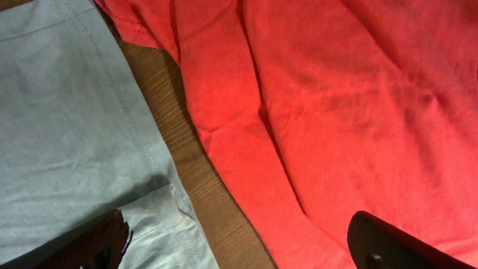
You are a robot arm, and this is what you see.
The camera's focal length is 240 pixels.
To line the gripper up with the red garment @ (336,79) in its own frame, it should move 8 centimeters right and 3 centimeters up.
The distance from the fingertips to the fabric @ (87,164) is 15 centimeters.
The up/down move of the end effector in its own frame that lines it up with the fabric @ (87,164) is 3 centimeters down.
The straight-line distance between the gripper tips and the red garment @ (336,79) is 16 centimeters.
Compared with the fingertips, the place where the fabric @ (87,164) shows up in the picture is higher.
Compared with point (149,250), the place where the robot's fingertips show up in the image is higher.
